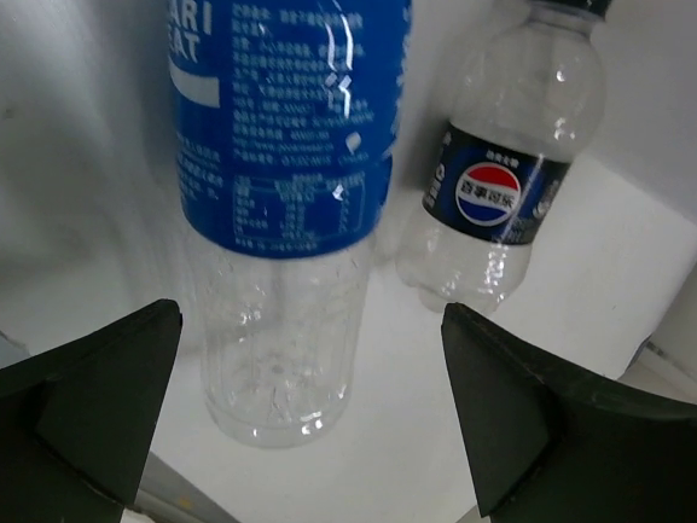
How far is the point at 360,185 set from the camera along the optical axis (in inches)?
4.99

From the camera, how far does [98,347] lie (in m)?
0.100

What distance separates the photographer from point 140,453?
0.120 m

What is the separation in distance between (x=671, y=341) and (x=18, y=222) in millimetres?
1061

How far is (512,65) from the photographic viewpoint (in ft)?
0.631

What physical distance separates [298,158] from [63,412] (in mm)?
72

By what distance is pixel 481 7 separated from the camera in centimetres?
19.7

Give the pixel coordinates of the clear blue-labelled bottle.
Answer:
(282, 181)

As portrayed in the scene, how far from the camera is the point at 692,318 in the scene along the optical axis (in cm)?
83.8

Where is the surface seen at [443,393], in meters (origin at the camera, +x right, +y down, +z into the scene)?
(0.086, 0.118, 0.431)

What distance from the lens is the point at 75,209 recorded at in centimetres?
14.7

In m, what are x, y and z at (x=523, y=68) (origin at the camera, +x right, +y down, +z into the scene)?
(0.070, -0.077, 0.191)

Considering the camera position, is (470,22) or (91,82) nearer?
(91,82)

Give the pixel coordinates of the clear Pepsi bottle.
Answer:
(499,193)

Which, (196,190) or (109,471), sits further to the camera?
(196,190)

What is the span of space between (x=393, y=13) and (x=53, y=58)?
0.090 meters

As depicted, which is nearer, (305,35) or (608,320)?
(305,35)

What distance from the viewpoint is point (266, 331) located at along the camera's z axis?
0.165 m

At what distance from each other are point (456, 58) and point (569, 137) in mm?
58
